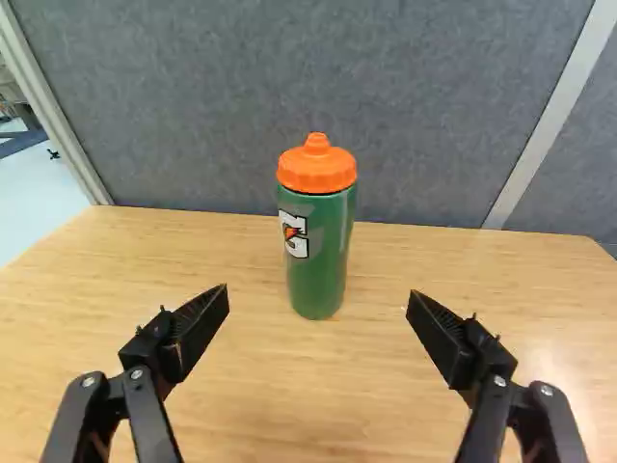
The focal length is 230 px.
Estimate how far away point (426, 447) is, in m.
0.202
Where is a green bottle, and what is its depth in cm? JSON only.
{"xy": [318, 252], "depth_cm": 21.9}
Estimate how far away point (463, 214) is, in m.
0.470
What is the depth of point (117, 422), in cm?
10.3
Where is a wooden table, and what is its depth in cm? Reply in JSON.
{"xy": [318, 395], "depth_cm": 23.3}
